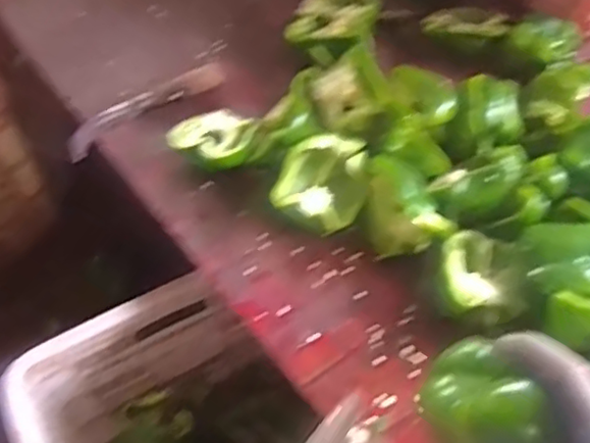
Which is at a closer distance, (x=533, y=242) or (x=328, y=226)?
(x=533, y=242)

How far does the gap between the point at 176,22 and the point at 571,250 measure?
591 mm

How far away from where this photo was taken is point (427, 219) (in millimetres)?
606

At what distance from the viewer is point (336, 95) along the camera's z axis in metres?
0.711

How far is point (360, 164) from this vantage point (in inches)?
25.46

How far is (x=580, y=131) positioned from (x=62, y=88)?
0.584 m

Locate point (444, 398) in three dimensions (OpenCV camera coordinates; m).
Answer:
(0.089, 0.106, 0.397)

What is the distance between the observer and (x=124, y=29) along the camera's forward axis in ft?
2.774

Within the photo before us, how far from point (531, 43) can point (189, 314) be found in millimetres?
493

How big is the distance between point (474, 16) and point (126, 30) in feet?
1.428

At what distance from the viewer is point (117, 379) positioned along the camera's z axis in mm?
791

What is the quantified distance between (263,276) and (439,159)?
0.695ft

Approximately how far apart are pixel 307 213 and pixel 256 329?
0.389 feet

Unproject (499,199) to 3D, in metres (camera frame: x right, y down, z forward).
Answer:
(0.192, -0.021, 0.625)

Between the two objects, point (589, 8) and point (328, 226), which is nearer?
point (328, 226)

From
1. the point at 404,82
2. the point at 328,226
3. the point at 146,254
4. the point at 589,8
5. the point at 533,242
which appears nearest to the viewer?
the point at 533,242

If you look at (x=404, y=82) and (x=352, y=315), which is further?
(x=404, y=82)

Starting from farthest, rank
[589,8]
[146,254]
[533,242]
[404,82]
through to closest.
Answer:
[146,254], [589,8], [404,82], [533,242]

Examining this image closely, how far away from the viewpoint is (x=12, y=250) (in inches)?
47.32

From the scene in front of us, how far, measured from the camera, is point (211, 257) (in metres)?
0.637

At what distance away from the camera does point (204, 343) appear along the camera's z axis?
0.821 metres

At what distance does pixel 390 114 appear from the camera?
67.1 cm

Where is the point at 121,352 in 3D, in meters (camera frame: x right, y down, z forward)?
(-0.202, 0.152, 0.749)
